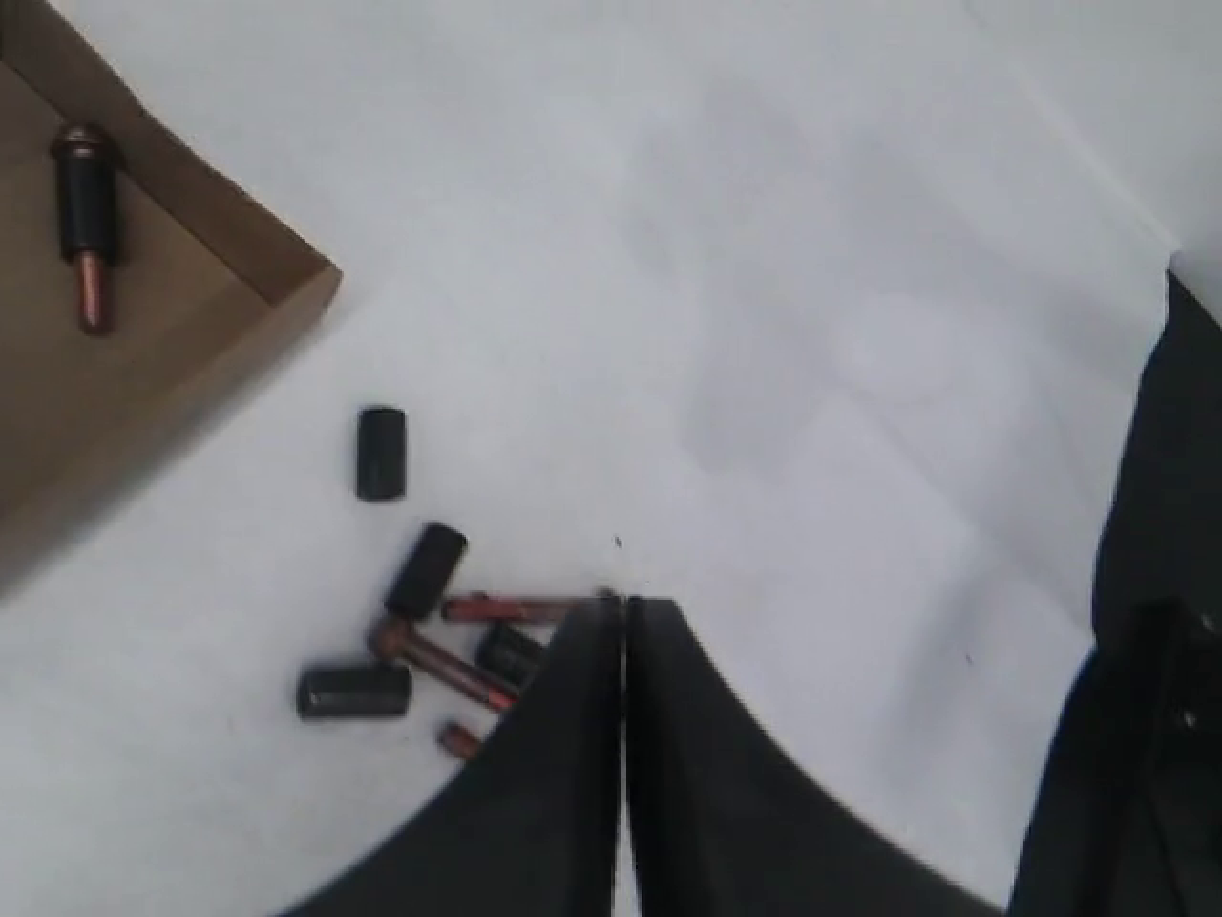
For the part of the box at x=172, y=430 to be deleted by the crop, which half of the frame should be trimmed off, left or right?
left

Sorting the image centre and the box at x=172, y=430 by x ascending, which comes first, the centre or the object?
the object

